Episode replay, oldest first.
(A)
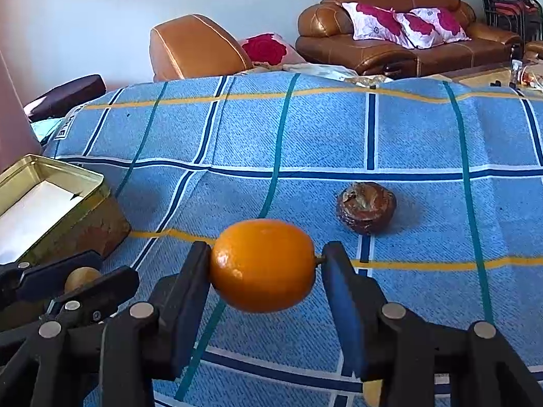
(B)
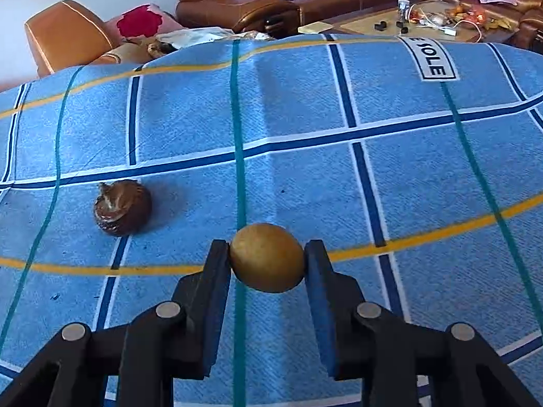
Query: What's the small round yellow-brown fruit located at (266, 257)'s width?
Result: About 2.6 centimetres
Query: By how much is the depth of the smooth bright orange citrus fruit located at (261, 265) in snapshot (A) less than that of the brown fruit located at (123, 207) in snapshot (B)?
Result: 8.2 centimetres
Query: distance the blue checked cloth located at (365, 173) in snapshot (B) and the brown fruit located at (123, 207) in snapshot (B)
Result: About 15.2 centimetres
